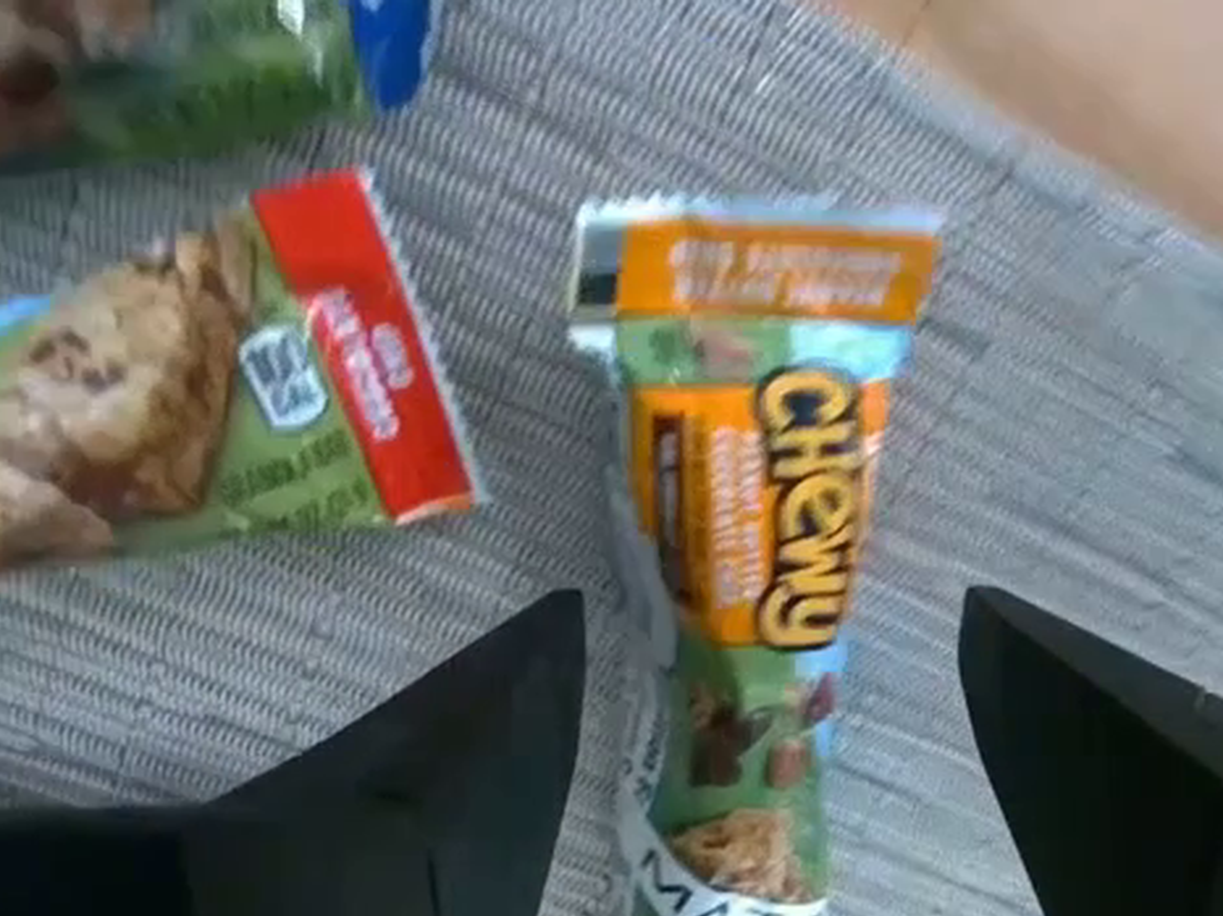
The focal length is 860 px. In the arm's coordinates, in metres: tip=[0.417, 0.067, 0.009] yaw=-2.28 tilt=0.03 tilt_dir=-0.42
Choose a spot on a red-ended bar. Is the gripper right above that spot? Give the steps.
Red-ended bar: pixel (158, 423)
Where the gripper would land: (771, 620)
Offset right in the picture ≈ -0.068 m
Offset up in the picture ≈ 0.029 m
Picture right, in the arm's axes = (cos(yaw), sin(yaw)) = (cos(-2.28), sin(-2.28)) = (-0.651, -0.759)
Picture up, in the arm's axes = (-sin(yaw), cos(yaw)) = (0.759, -0.651)
Move = offset right × picture right + offset up × picture up = -0.068 × (-0.651, -0.759) + 0.029 × (0.759, -0.651) = (0.066, 0.033) m
Goal = tip + move = (0.417, 0.067) + (0.066, 0.033) = (0.483, 0.100) m
Distance to move = √(0.066² + 0.033²) = 0.074 m
Lined up (within 0.02 m)? 0.074 ≥ 0.02, so no
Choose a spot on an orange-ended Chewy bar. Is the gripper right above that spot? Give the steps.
Orange-ended Chewy bar: pixel (765, 499)
Where the gripper would land: (771, 620)
Offset right in the picture ≈ -0.002 m
Offset up in the picture ≈ 0.018 m
Picture right, in the arm's axes = (cos(yaw), sin(yaw)) = (cos(-2.28), sin(-2.28)) = (-0.651, -0.759)
Picture up, in the arm's axes = (-sin(yaw), cos(yaw)) = (0.759, -0.651)
Move = offset right × picture right + offset up × picture up = -0.002 × (-0.651, -0.759) + 0.018 × (0.759, -0.651) = (0.015, -0.010) m
Goal = tip + move = (0.417, 0.067) + (0.015, -0.010) = (0.432, 0.057) m
Distance to move = √(0.015² + (-0.010)²) = 0.018 m
Lined up (within 0.02 m)? 0.018 < 0.02, so yes
